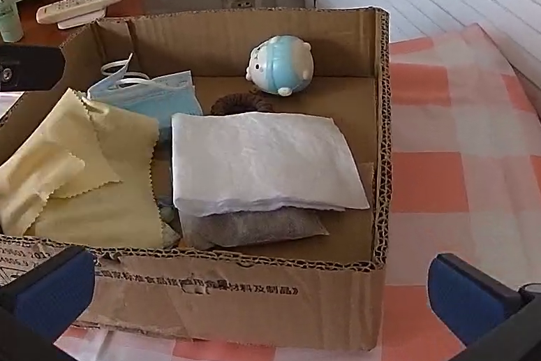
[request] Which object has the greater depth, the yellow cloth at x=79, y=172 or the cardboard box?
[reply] The yellow cloth.
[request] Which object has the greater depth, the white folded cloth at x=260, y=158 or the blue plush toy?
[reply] The blue plush toy.
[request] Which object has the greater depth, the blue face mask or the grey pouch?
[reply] The blue face mask.
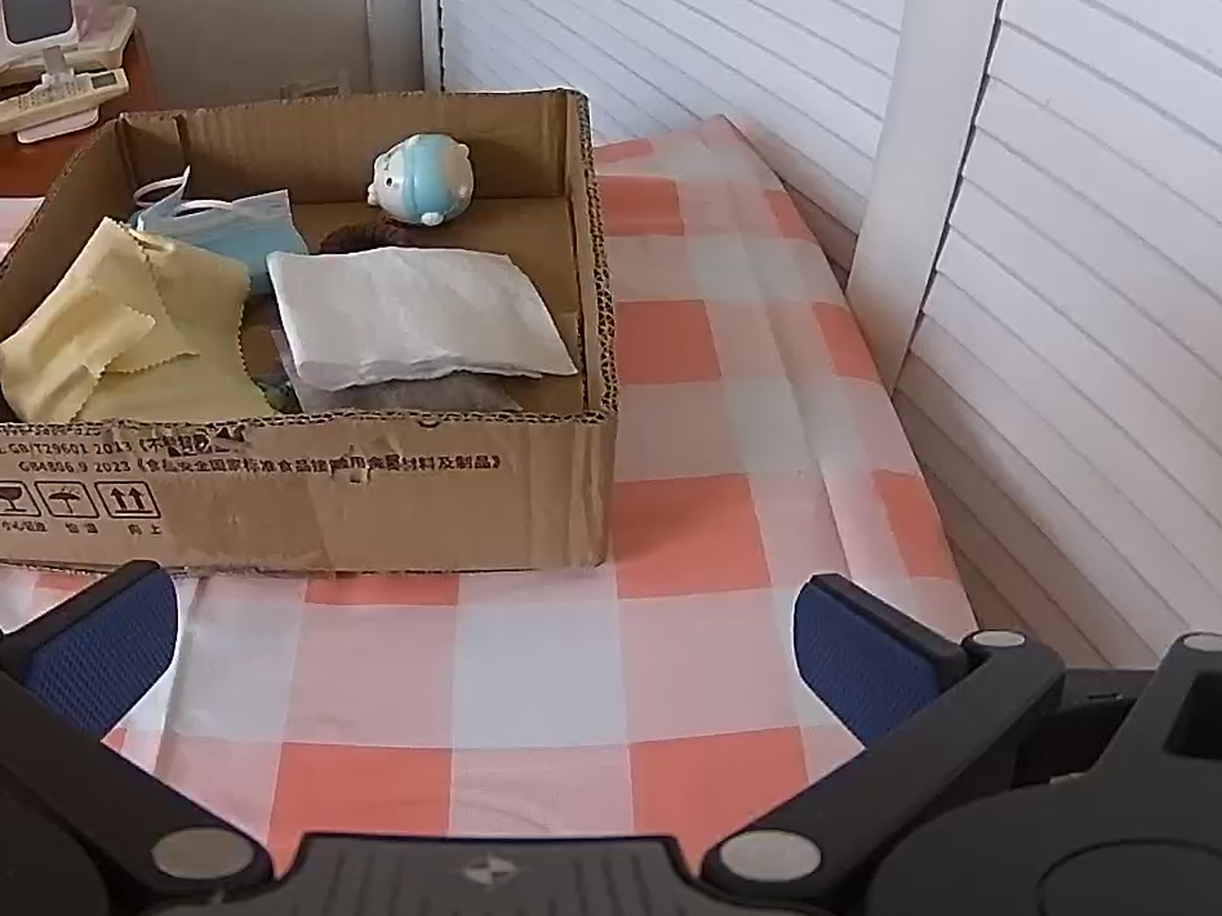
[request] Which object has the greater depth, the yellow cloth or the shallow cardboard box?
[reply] The yellow cloth.
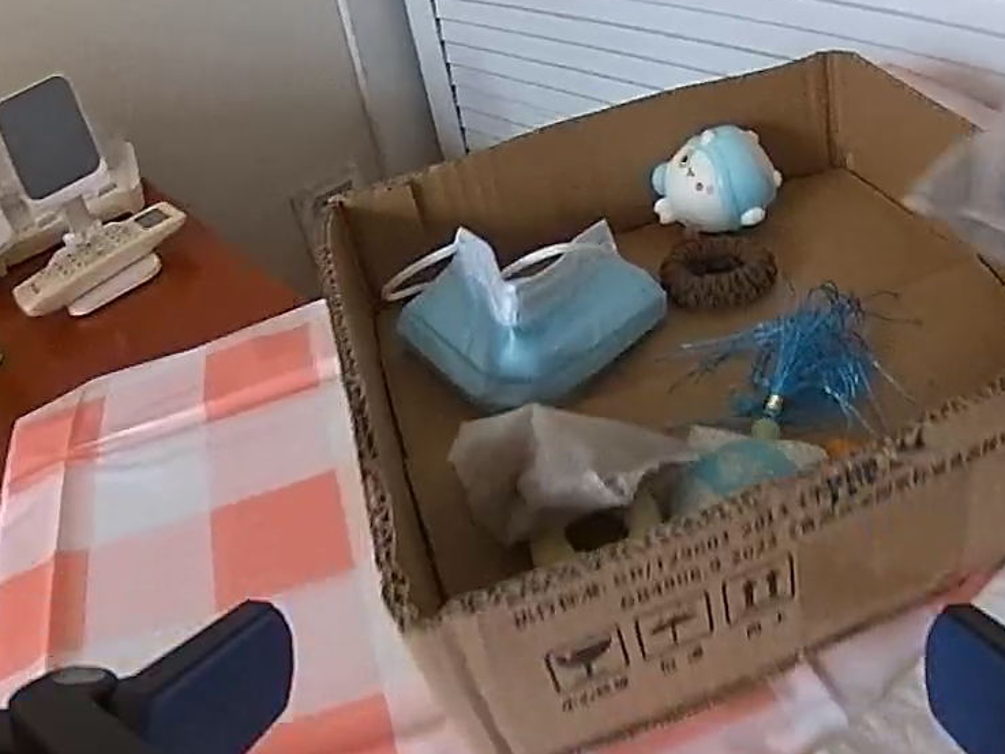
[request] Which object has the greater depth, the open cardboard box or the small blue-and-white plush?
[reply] The small blue-and-white plush.
